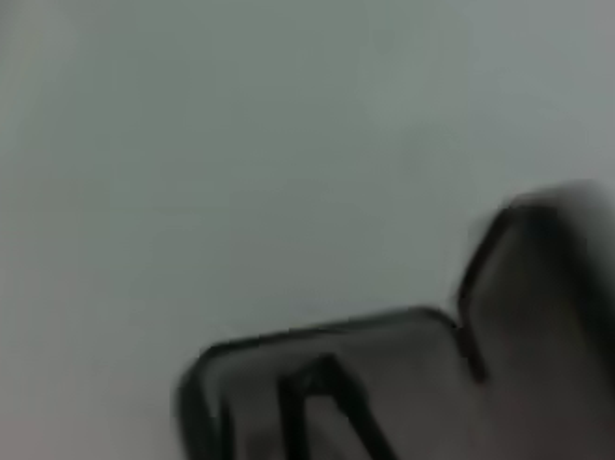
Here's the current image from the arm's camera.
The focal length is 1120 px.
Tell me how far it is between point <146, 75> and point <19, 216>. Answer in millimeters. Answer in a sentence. The vector from point <146, 75> to point <19, 216> has a length of 49 mm.
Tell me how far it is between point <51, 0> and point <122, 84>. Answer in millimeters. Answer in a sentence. The vector from point <51, 0> to point <122, 84> has a length of 28 mm.
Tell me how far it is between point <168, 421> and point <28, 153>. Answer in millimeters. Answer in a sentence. The vector from point <168, 421> to point <28, 153> has a length of 71 mm.
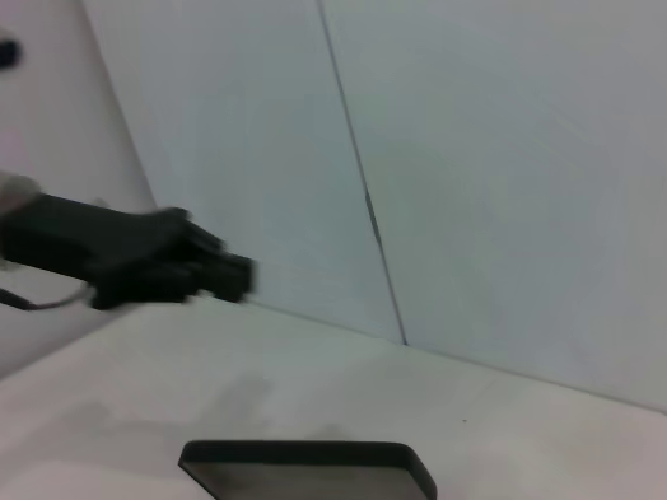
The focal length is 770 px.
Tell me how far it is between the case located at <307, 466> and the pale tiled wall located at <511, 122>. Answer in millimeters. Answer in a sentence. The vector from the case located at <307, 466> to the pale tiled wall located at <511, 122> has a length of 267 mm.
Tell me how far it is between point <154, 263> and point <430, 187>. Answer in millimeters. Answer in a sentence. The vector from point <154, 263> to point <430, 187> has a length of 251 mm.
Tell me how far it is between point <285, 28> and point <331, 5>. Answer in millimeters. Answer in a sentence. The vector from point <285, 28> to point <331, 5> has a length of 67 mm.
